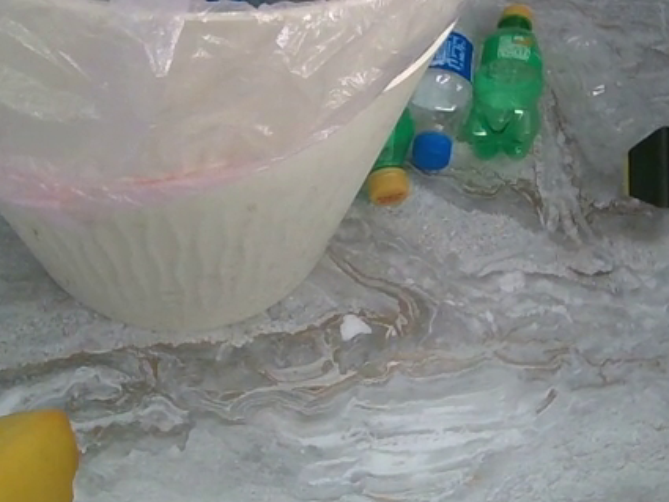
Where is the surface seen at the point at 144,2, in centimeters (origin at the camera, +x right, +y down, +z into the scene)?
(-4.4, -5.8, 14.3)

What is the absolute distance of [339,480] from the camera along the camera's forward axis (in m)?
0.394

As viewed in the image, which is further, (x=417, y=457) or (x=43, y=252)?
(x=417, y=457)

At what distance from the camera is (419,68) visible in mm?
236

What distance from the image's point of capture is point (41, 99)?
15.0 cm

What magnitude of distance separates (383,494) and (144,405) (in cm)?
15.9

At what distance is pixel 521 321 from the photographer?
0.463 metres

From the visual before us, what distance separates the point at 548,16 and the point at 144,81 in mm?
582

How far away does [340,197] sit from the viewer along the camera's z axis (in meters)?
0.313

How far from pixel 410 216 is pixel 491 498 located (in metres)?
0.209

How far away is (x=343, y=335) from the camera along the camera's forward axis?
434 mm

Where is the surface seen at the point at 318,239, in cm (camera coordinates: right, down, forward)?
(-0.9, -0.7, 36.4)

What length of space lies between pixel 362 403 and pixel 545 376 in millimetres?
138

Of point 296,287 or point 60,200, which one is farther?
point 296,287

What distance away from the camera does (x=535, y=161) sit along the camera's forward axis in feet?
1.747

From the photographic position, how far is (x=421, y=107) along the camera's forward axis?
48.8 centimetres

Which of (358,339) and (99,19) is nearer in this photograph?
(99,19)
